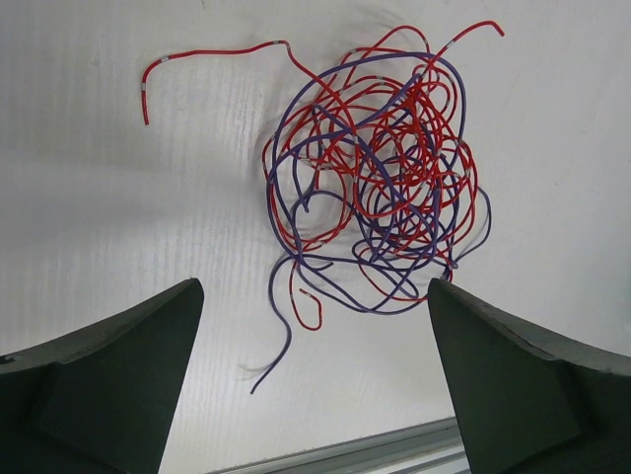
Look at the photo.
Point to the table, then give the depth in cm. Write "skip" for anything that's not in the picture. (100,197), 17.0 cm
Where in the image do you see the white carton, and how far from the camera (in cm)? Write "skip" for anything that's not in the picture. skip
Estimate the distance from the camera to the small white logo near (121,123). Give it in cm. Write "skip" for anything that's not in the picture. skip
